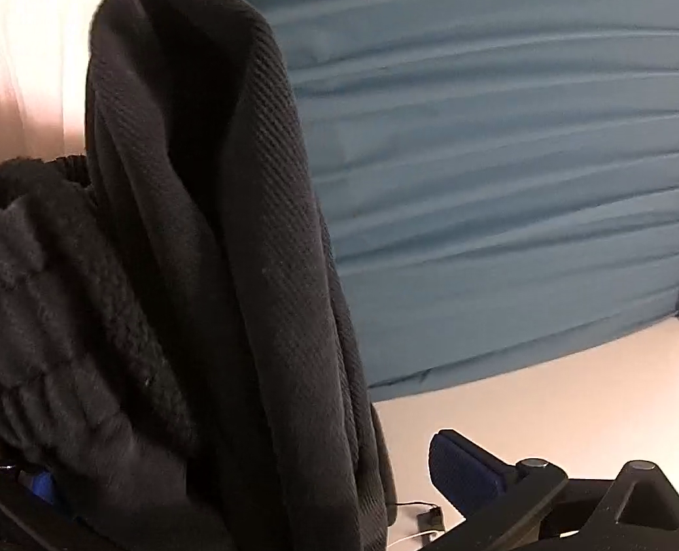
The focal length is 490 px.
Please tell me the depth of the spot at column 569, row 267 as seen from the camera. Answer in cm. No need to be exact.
181 centimeters.
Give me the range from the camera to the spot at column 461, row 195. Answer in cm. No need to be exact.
160 centimeters.
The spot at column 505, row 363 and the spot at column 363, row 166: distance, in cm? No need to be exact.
109 centimeters.
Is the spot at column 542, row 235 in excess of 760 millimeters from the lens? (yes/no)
Yes.
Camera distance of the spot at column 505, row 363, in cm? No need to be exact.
203 centimeters.
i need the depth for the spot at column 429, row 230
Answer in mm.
1653 millimeters.
